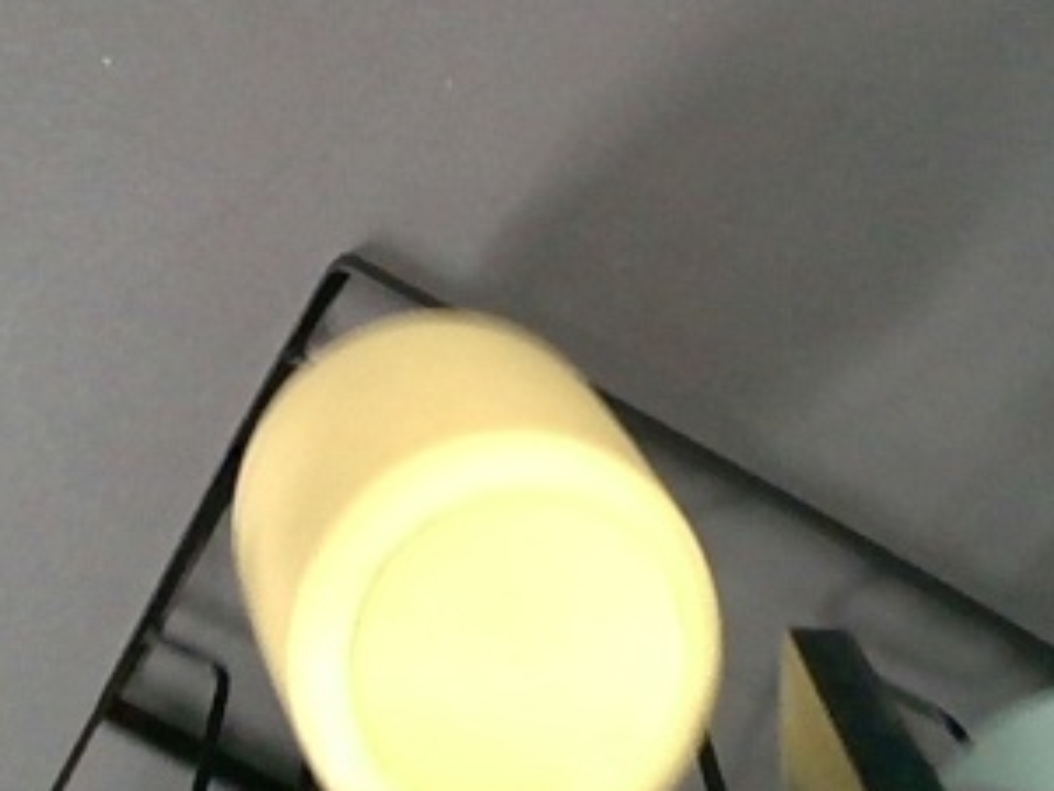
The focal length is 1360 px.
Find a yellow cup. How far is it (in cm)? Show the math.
Pixel: (481, 596)
Opposite edges: (287, 705), (656, 484)
Size in pixels = √((656 - 287)² + (705 - 484)²) = 430 px
True size ≈ 5.8 cm
Depth = focal length × true size / size in pixels = 1360 × 5.8 / 430 = 18.3 cm
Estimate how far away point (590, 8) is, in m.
0.312
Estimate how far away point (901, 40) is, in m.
0.311
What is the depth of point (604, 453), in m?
0.186
